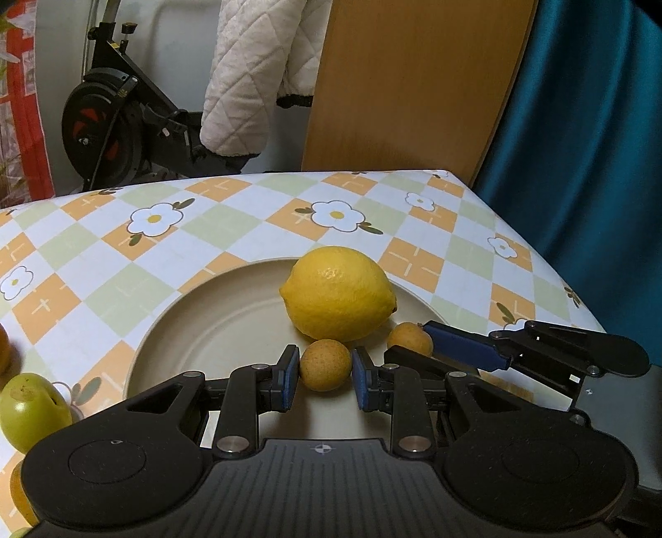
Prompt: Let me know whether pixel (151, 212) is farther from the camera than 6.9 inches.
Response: Yes

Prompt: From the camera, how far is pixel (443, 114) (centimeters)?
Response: ~42.6 centimeters

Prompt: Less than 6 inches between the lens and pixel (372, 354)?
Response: No

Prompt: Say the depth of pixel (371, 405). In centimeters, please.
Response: ~10.5 centimeters

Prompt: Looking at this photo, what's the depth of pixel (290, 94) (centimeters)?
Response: ~60.3 centimeters

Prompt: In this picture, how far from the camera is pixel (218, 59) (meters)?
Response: ~0.515 meters

